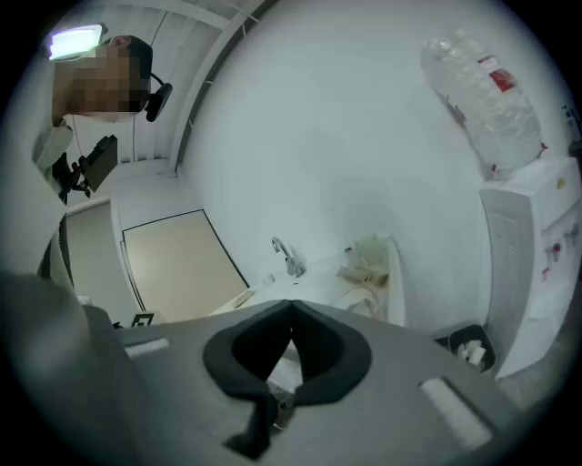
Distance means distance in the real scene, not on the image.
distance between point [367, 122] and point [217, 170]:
113 cm.
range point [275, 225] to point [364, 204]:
50 cm.
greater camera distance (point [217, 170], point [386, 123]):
Point [217, 170].
